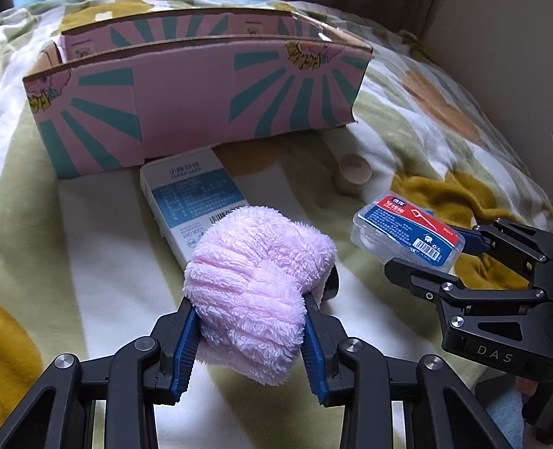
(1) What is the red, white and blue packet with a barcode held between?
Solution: The black gripper jaws on the right
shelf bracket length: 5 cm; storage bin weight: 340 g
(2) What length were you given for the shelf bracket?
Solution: 5 cm
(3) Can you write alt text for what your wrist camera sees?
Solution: Black grippers handle a fluffy pink bundle and a small packet on patterned fabric, near an open striped box.
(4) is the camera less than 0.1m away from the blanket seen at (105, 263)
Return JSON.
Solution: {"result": false}
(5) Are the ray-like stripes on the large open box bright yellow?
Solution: No, they're teal.
